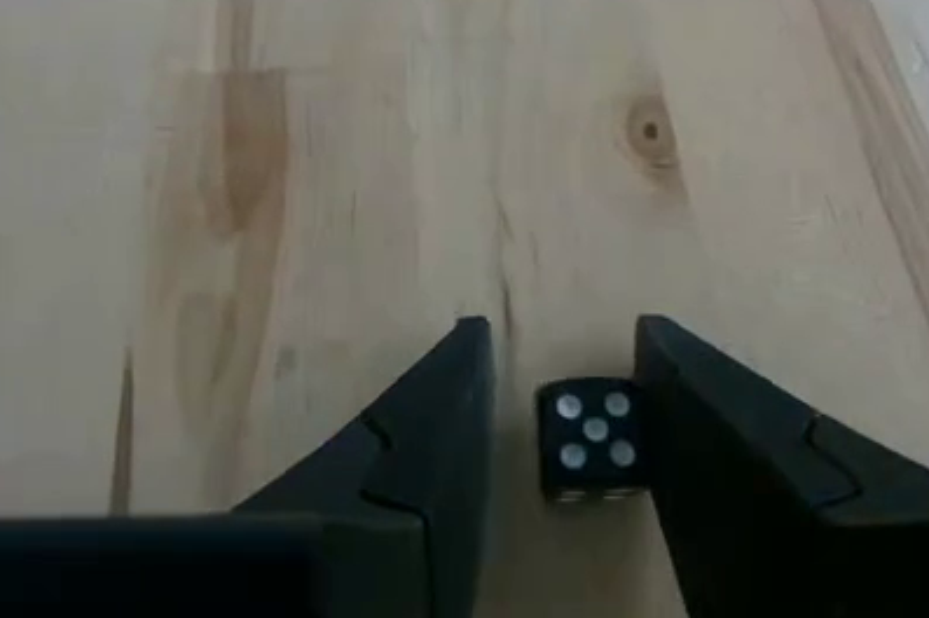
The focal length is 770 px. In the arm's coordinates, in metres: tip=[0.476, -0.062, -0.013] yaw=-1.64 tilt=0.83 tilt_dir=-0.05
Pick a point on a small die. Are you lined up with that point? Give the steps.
Small die: at (590, 448)
Where the gripper would land if it went straight down: (579, 367)
Offset right in the picture ~ 0.000 m
Offset up in the picture ~ -0.014 m
Picture right, in the arm's axes = (cos(yaw), sin(yaw)) = (cos(-1.64), sin(-1.64)) = (-0.069, -0.998)
Picture up, in the arm's axes = (-sin(yaw), cos(yaw)) = (0.998, -0.069)
Move = offset right * picture right + offset up * picture up = 0.000 * (-0.069, -0.998) + (-0.014) * (0.998, -0.069) = (-0.014, 0.001) m
New position = tip + move = (0.476, -0.062) + (-0.014, 0.001) = (0.462, -0.061) m
Distance to move = sqrt((-0.014)**2 + 0.001**2) = 0.014 m
Lined up (within 0.02 m)? 0.014 < 0.02, so yes
